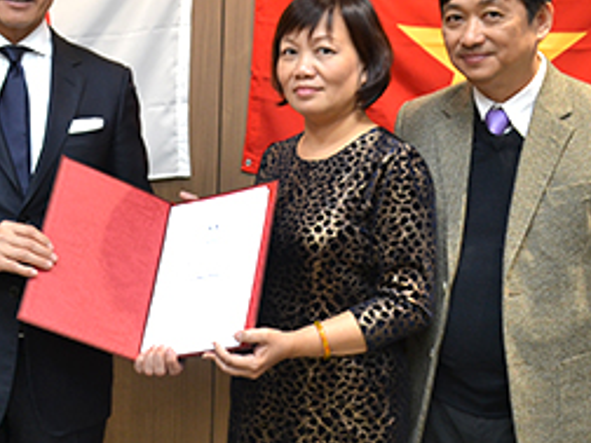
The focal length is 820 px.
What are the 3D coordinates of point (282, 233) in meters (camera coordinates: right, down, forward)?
(-0.03, 0.02, 1.68)

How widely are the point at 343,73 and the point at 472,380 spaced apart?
674mm

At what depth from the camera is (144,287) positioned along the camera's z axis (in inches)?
66.4

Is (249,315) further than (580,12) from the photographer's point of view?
No

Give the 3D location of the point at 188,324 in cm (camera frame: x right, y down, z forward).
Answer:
(-21, 20, 161)

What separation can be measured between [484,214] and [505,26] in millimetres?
380

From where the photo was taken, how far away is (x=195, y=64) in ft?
8.76

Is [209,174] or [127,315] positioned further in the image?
[209,174]

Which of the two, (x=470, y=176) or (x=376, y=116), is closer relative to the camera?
(x=470, y=176)

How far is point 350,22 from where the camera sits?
5.41 ft

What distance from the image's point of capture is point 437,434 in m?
1.74

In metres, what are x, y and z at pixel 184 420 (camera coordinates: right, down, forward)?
(-0.37, 0.66, 2.75)

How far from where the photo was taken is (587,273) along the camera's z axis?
1.68m

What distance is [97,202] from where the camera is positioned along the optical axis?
1646mm

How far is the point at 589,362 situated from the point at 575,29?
1364 mm

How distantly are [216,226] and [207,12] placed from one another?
123 centimetres

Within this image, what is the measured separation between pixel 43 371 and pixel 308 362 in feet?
1.85

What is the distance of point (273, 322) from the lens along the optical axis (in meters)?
1.71

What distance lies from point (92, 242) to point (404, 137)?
2.41ft

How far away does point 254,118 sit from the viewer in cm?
266

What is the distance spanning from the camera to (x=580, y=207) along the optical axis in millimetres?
1652
